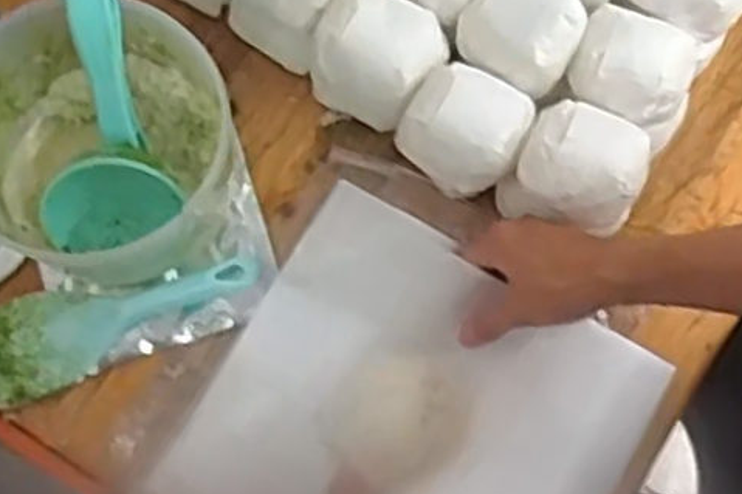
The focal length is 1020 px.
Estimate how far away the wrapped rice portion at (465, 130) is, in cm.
68.7
